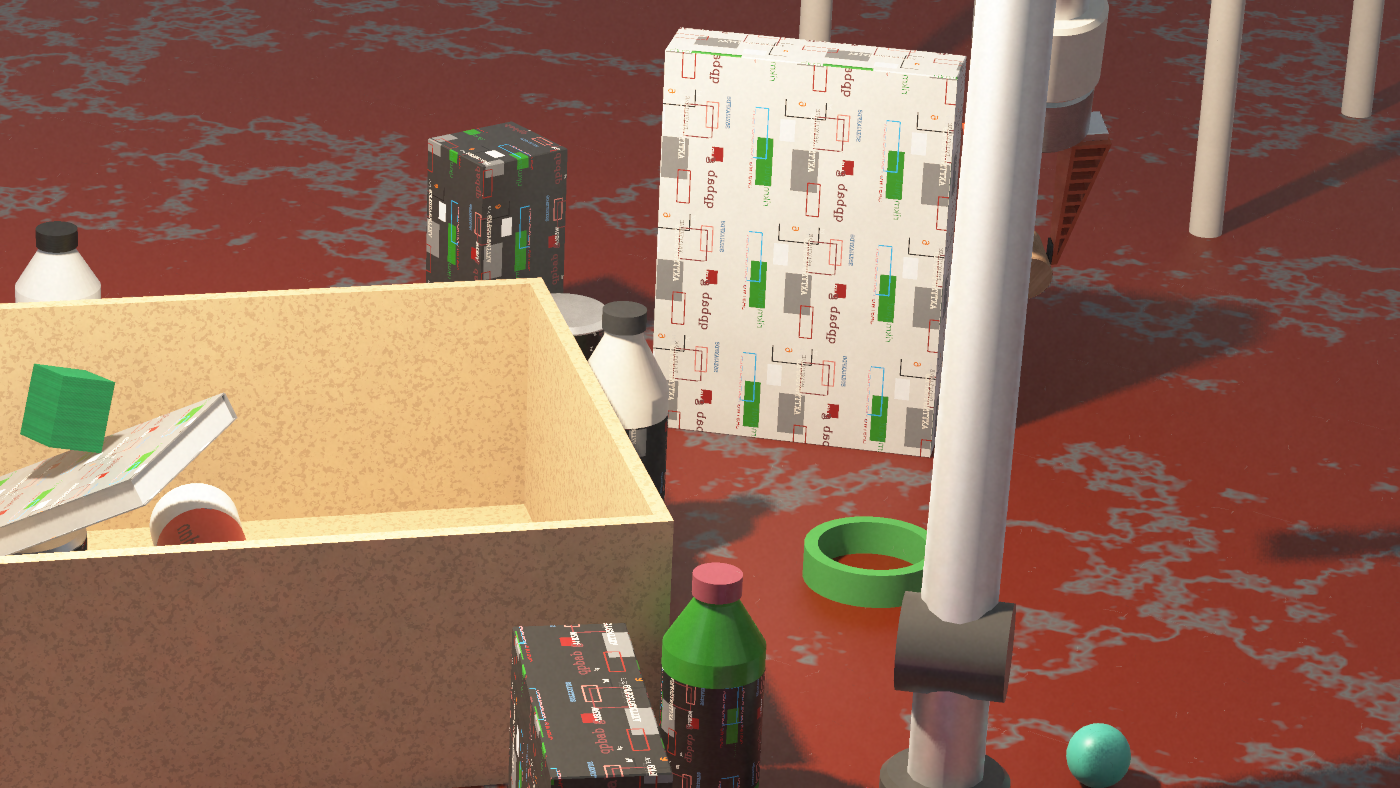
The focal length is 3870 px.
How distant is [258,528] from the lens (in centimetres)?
266.8

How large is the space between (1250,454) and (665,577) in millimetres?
691

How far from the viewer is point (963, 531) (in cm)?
225.3

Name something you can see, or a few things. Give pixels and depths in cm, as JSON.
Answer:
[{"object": "box", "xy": [806, 238], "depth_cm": 278.6}, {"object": "bottle", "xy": [713, 686], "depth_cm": 228.8}]

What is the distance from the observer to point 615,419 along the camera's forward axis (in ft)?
8.034

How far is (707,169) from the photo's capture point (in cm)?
278.0

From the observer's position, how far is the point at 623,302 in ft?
8.528

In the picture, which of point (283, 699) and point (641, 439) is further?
point (641, 439)

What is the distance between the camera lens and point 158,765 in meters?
2.296

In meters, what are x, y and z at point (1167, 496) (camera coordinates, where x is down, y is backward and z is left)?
(0.074, -2.789, -0.337)

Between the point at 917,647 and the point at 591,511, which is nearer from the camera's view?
the point at 917,647

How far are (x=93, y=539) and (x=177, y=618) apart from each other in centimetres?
39.6

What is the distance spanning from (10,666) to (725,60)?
761 millimetres

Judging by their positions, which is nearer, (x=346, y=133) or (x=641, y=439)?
(x=641, y=439)

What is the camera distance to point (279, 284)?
3.095m

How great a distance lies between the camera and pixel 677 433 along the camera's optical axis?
2.856 metres

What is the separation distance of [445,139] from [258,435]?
1.037 ft

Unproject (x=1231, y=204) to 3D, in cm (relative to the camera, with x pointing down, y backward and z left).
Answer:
(-16.5, -336.2, -46.2)
